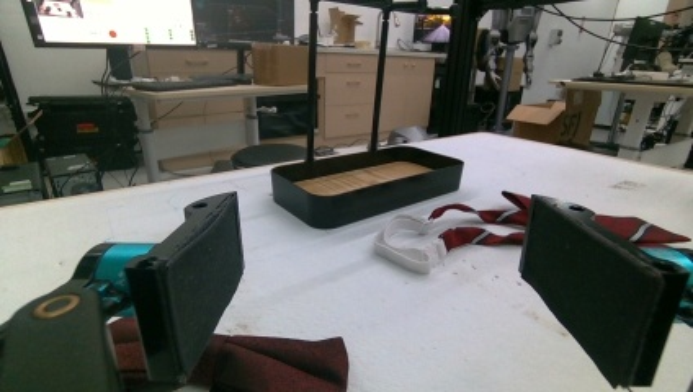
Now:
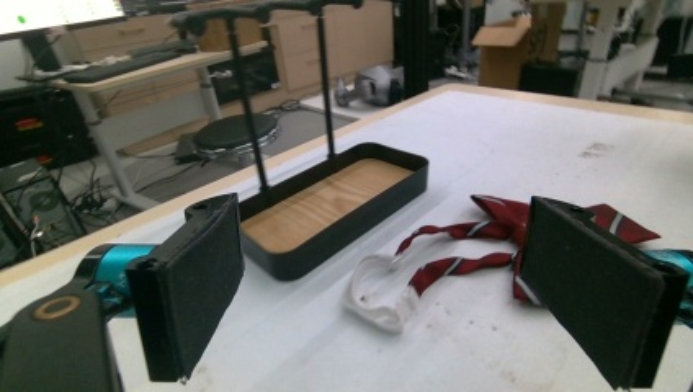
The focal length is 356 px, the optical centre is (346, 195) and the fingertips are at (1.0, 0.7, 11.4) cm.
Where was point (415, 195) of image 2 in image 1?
[448, 191]
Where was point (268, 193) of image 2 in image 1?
[311, 166]
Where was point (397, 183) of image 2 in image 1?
[432, 172]
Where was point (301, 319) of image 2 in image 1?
[332, 253]
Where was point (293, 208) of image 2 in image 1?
[332, 181]
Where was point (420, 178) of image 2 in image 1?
[454, 176]
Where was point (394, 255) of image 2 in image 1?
[426, 219]
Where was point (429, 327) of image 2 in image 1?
[455, 274]
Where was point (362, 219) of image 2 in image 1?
[396, 199]
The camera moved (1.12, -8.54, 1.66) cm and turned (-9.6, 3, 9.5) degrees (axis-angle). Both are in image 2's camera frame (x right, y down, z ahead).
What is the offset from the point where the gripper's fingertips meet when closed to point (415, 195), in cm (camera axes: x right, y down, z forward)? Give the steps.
Match in image 1: (448, 191)
Lens distortion: small
With the camera's turn undone = (448, 191) rotated by (9.6, -3, -9.5) degrees = (423, 116)
Shift in y = 116 - 195 = -79 px
Pixels from centre = 116 - 195 = -79 px
Depth = (focal length * move down - pixels from centre * move ahead) / shift = (356 * (-8.54) - (-79) * 1.66) / (-79) = (-3040.24 - (-131.14)) / (-79) = -2909.1 / (-79) = 36.8 cm
Right of the camera = (x - centre x) * depth / focal length = (415 - 346) * 36.8 / 356 = 7.1 cm
Down from the camera = (y - centre y) * depth / focal length = (195 - 195) * 36.8 / 356 = 0.0 cm
Offset = (right, down, depth) - fingertips = (7.1, 0.0, 36.8) - (1.0, 0.7, 11.4) = (6.1, -0.7, 25.4) cm
Between the fingers? no
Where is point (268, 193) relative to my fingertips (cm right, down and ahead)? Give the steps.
Match in image 1: (311, 166)
Lens distortion: small
With the camera's turn undone = (311, 166) rotated by (9.6, -3, -9.5) degrees = (281, 112)
Shift in y = 112 - 193 = -81 px
Pixels from centre = 112 - 195 = -83 px
Depth = (focal length * move down - pixels from centre * move ahead) / shift = (356 * (-8.54) - (-83) * 1.66) / (-81) = (-3040.24 - (-137.78)) / (-81) = -2902.46 / (-81) = 35.8 cm
Right of the camera = (x - centre x) * depth / focal length = (268 - 346) * 35.8 / 356 = -7.8 cm
Down from the camera = (y - centre y) * depth / focal length = (193 - 195) * 35.8 / 356 = -0.2 cm
Offset = (right, down, depth) - fingertips = (-7.8, -0.2, 35.8) - (1.0, 0.7, 11.4) = (-8.8, -0.9, 24.4) cm
Between the fingers? no
